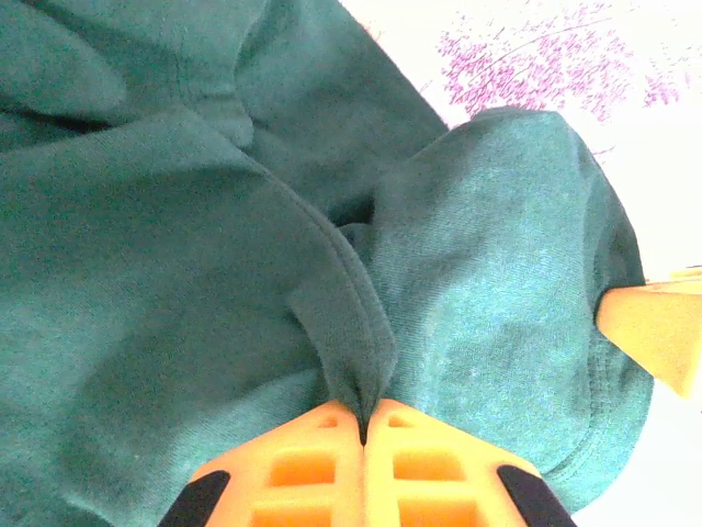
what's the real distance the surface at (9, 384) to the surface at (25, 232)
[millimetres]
about 44 millimetres
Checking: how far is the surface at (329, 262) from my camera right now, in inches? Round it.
about 4 inches
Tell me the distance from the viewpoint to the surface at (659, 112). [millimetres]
about 267 millimetres
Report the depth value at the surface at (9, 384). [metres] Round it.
about 0.12 metres
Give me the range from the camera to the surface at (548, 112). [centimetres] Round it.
about 13 centimetres
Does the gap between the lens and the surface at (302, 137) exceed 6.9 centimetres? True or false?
true
